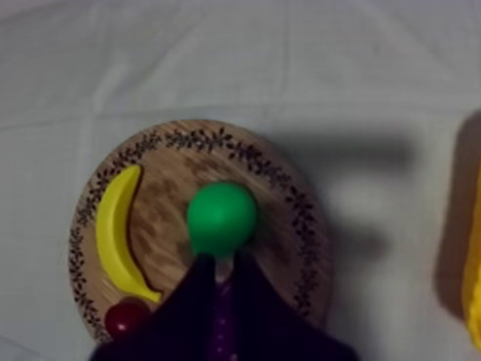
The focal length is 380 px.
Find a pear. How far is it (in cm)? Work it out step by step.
Location: (221, 218)
Opposite edges: (222, 182), (222, 257)
Size in the image = 257 - 182 = 75 px
True size ~ 6.8 cm
Depth = focal length * true size / size in the image = 380 * 6.8 / 75 = 34.5 cm
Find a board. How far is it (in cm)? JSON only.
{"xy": [192, 139], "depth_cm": 39.8}
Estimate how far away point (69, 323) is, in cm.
42.8
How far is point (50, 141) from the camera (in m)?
0.473
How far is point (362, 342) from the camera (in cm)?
32.9
